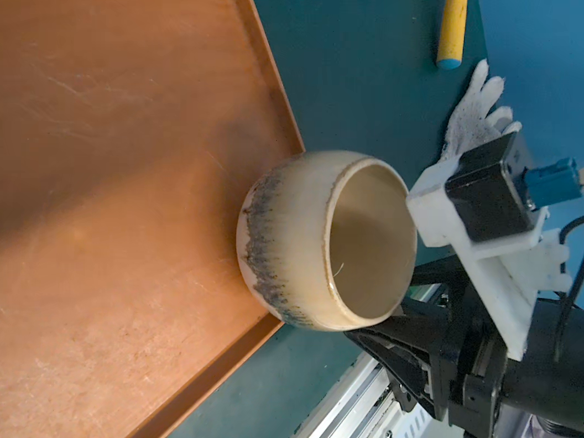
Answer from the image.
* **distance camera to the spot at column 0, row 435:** 16 centimeters
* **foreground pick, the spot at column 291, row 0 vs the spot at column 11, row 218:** the spot at column 11, row 218
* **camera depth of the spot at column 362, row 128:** 33 centimeters
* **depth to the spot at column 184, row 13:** 23 centimeters
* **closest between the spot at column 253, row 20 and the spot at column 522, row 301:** the spot at column 522, row 301
